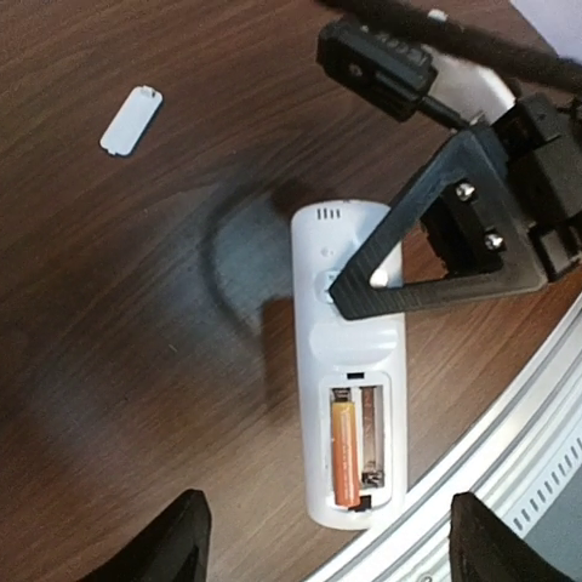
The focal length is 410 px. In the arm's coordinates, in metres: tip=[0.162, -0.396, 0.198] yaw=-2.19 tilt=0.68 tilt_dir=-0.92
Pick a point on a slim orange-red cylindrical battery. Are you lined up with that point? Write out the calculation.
Slim orange-red cylindrical battery: pixel (344, 415)
Where the gripper would land if lowered straight down: (265, 436)
Gap right in the picture: about 0.020 m
Gap up in the picture: about 0.022 m
Picture right, in the arm's axes = (cos(yaw), sin(yaw)) = (cos(-2.19), sin(-2.19)) = (-0.580, -0.814)
Picture up, in the arm's axes = (-sin(yaw), cos(yaw)) = (0.814, -0.580)
Move = gap right * picture right + gap up * picture up = 0.020 * (-0.580, -0.814) + 0.022 * (0.814, -0.580) = (0.006, -0.029) m
Target = tip + move = (0.162, -0.396) + (0.006, -0.029) = (0.168, -0.425) m
Length of the move = sqrt(0.006^2 + (-0.029)^2) = 0.030 m
Lined up (within 0.02 m)? 0.030 >= 0.02, so no
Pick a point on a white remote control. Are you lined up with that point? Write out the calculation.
White remote control: pixel (351, 360)
Where the gripper would land if lowered straight down: (265, 436)
Gap right in the picture: about 0.021 m
Gap up in the picture: about 0.043 m
Picture right, in the arm's axes = (cos(yaw), sin(yaw)) = (cos(-2.19), sin(-2.19)) = (-0.580, -0.814)
Picture up, in the arm's axes = (-sin(yaw), cos(yaw)) = (0.814, -0.580)
Move = gap right * picture right + gap up * picture up = 0.021 * (-0.580, -0.814) + 0.043 * (0.814, -0.580) = (0.023, -0.042) m
Target = tip + move = (0.162, -0.396) + (0.023, -0.042) = (0.185, -0.438) m
Length of the move = sqrt(0.023^2 + (-0.042)^2) = 0.048 m
Lined up (within 0.02 m)? 0.048 >= 0.02, so no
